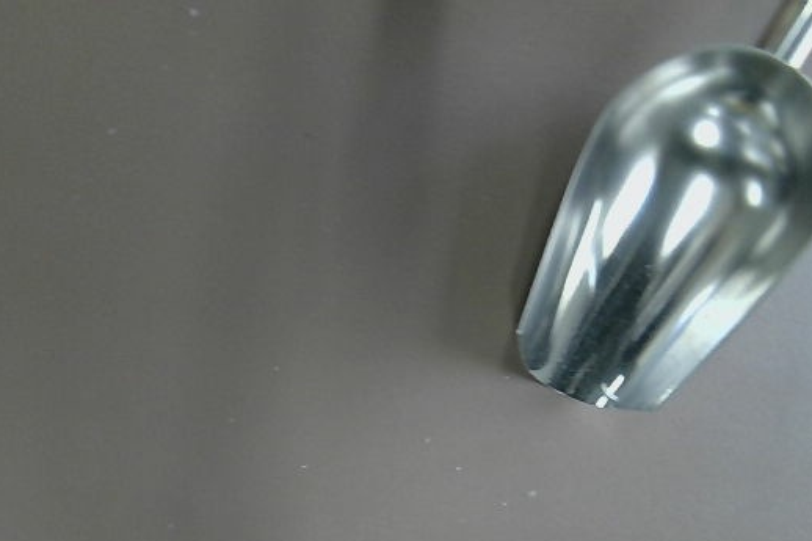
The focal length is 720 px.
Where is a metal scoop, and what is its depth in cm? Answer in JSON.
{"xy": [698, 192], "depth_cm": 29.2}
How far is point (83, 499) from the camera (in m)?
0.30
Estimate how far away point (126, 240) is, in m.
0.30
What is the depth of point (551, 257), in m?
0.28
